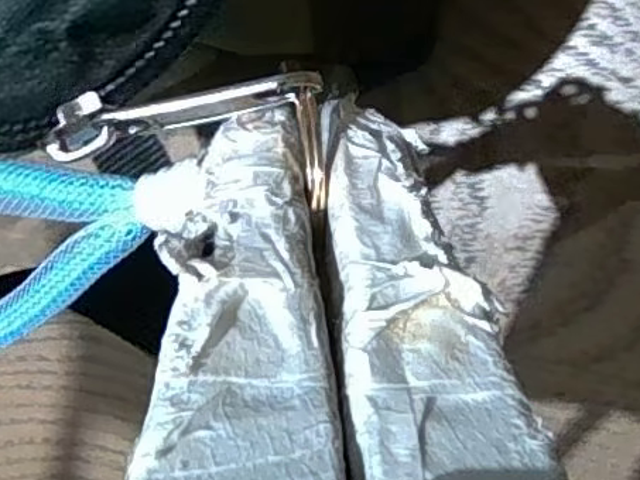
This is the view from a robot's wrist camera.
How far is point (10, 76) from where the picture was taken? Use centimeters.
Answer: 13.2
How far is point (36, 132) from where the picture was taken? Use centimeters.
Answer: 13.7
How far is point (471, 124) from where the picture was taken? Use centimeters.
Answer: 26.3
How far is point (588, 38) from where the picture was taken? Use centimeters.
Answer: 24.9
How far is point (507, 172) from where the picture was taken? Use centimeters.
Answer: 26.3
